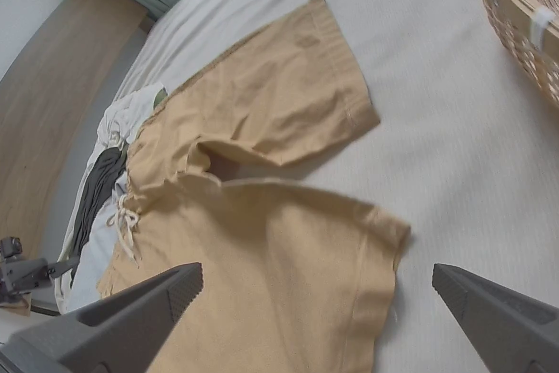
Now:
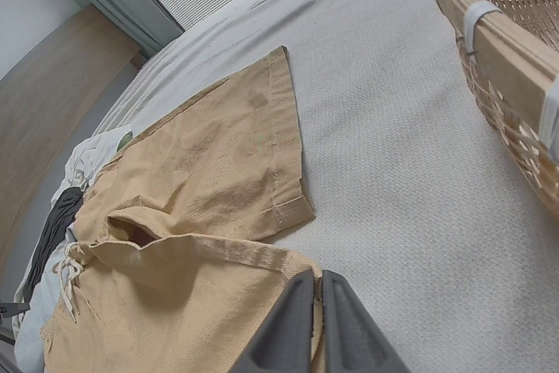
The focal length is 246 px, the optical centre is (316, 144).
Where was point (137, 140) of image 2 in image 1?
[178, 92]
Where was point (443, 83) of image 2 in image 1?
[467, 22]
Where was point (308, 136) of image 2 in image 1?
[364, 64]
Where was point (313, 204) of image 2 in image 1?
[378, 111]
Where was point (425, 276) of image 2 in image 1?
[468, 146]
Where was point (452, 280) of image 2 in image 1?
[487, 147]
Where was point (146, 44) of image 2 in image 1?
[153, 5]
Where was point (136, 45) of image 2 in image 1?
[142, 8]
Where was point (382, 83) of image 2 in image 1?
[419, 22]
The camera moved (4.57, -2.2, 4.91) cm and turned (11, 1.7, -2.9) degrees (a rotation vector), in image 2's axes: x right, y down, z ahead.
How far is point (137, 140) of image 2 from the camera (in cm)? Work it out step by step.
Same point in image 1: (178, 92)
Lens distortion: too large to triangulate
Estimated depth ≈ 38.0 cm
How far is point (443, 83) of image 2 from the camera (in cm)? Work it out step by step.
Same point in image 1: (467, 22)
Lens distortion: too large to triangulate
Estimated depth ≈ 14.8 cm
